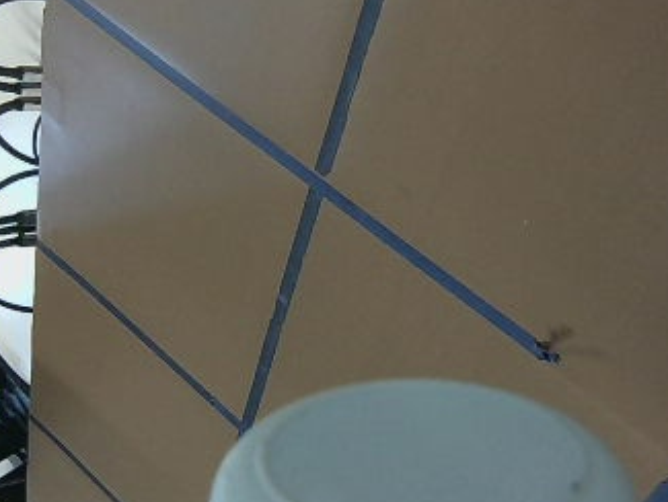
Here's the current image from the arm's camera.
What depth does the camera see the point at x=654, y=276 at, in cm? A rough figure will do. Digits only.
42
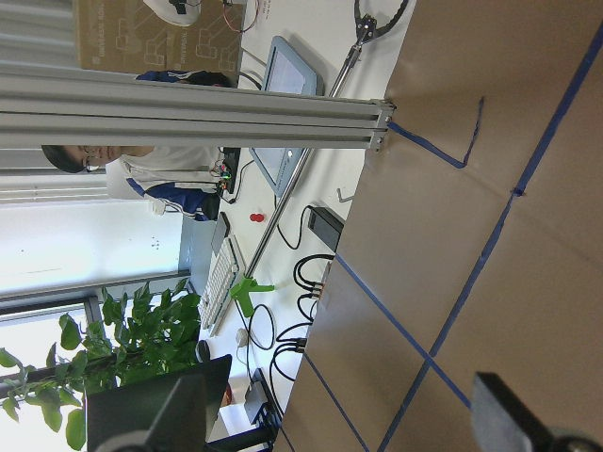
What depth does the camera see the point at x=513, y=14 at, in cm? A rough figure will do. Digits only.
44
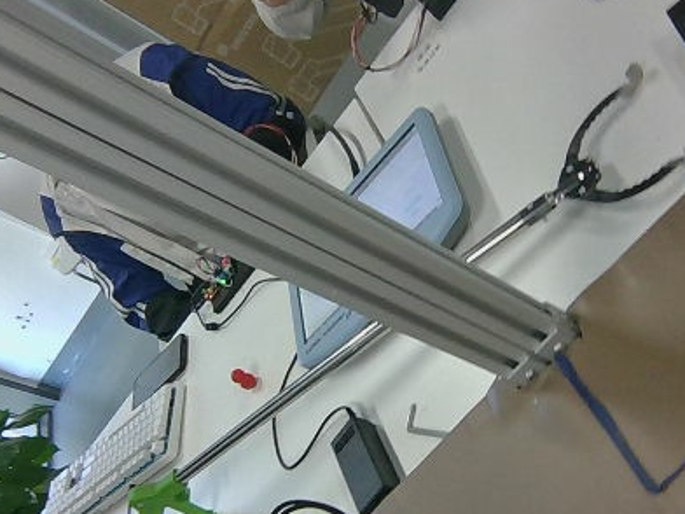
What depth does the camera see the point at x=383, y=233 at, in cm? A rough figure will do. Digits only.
50
